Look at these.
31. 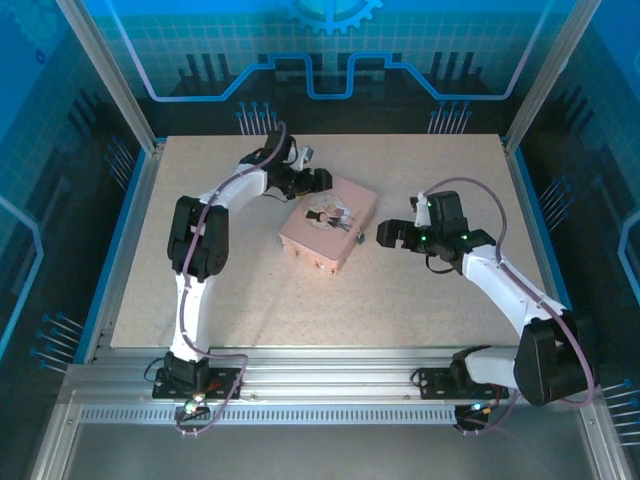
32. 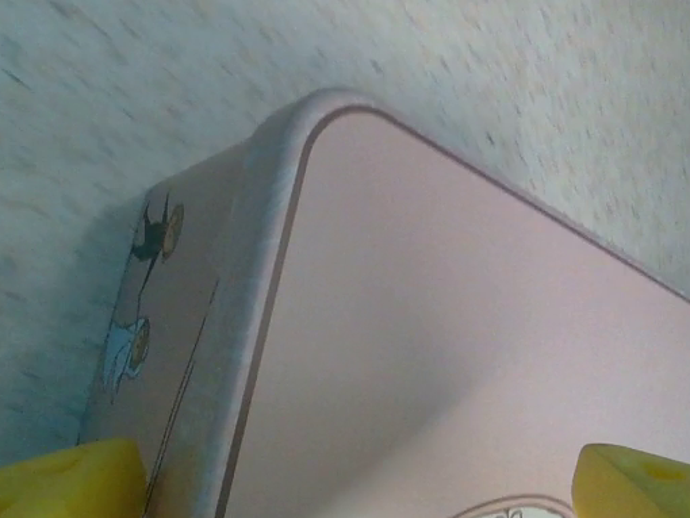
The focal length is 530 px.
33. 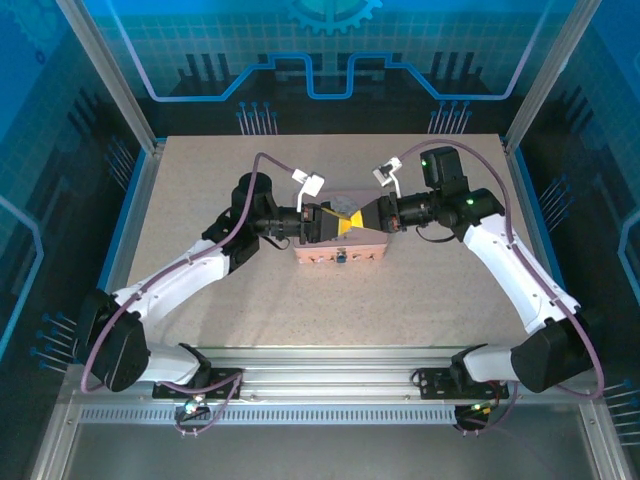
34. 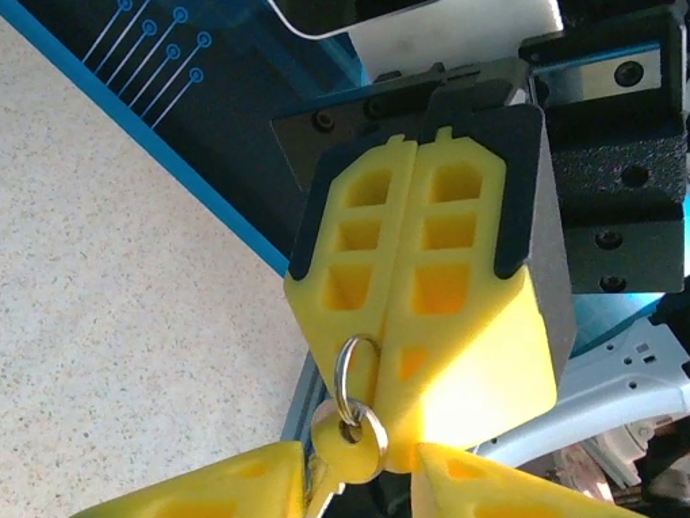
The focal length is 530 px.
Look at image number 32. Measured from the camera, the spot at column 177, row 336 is 0.099 metres away.
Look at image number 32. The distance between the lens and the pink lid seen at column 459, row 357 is 0.103 metres.
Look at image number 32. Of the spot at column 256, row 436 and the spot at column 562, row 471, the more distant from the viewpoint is the spot at column 562, row 471.
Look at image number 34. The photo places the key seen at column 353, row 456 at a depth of 0.087 metres.
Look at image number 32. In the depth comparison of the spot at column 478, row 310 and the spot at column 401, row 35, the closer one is the spot at column 478, row 310.
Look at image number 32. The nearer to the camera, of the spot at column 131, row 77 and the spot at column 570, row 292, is the spot at column 570, row 292.
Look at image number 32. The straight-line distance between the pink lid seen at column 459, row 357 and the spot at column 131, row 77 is 0.121 metres.
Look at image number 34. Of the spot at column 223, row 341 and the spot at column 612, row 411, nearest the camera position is the spot at column 612, row 411.
